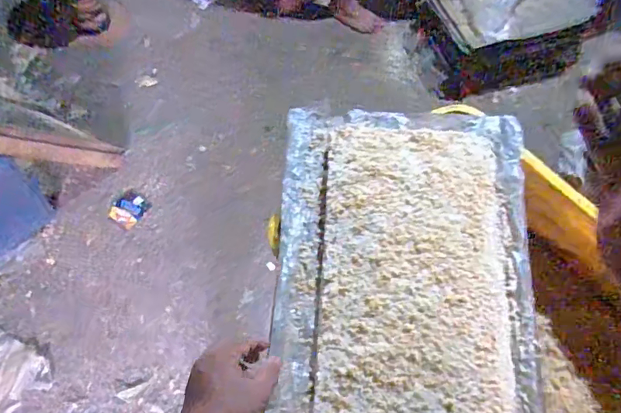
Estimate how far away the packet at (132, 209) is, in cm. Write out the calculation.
Edges: (140, 193), (117, 224)
Actual span ≈ 13.6 cm
Apparent span = sqrt((140 - 117)^2 + (224 - 193)^2) = 39 px
Focal length ≈ 470 px
Depth = focal length * actual span / apparent span = 470 * 13.6 / 39 = 163.9 cm
